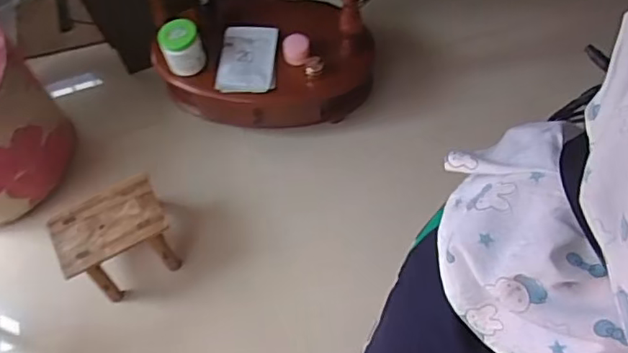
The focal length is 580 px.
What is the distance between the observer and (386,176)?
1541 millimetres

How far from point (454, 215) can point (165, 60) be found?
108.8cm

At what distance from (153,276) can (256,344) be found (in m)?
0.312

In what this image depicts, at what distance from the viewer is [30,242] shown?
1706 mm

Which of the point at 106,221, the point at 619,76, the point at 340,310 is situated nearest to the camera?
the point at 619,76

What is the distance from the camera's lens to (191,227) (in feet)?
4.889

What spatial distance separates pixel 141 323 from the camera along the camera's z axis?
4.544ft

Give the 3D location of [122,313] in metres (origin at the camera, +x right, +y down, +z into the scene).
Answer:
(-0.460, 0.328, 1.386)

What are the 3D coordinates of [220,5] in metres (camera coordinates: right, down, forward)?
(-0.246, -0.451, 1.517)

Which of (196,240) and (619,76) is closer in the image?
(619,76)

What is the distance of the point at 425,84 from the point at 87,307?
1.077m

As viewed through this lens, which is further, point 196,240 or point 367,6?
point 367,6

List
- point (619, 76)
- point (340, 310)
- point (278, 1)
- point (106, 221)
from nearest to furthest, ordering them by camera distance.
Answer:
point (619, 76), point (106, 221), point (340, 310), point (278, 1)

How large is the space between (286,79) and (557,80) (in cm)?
74.4

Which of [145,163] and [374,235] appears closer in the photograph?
[374,235]

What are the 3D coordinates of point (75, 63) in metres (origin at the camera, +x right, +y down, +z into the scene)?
(-0.728, -0.345, 1.762)

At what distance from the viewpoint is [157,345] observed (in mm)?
1365

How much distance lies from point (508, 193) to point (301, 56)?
104.8 centimetres

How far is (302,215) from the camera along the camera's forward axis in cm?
151.1

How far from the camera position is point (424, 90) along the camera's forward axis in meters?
1.604

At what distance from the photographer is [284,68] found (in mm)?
1456

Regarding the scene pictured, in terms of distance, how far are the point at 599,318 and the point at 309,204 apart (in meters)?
1.136

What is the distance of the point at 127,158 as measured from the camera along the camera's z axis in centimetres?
164.6
